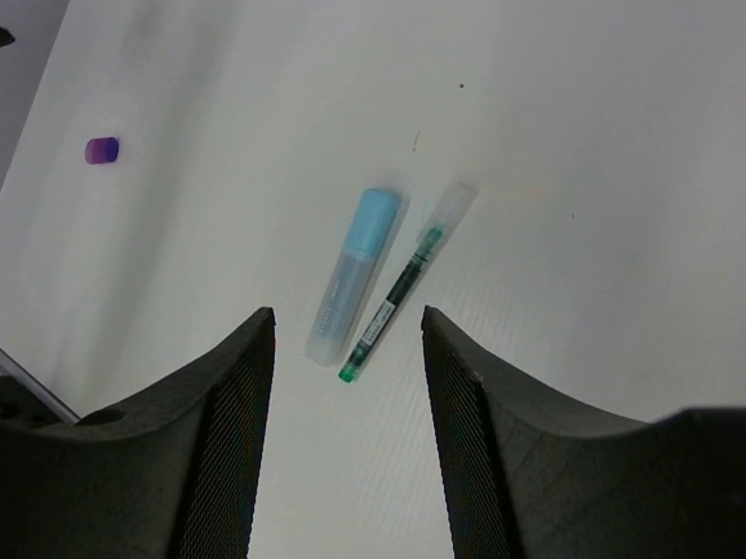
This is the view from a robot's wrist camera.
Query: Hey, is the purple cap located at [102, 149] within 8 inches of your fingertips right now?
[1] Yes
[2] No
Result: [2]
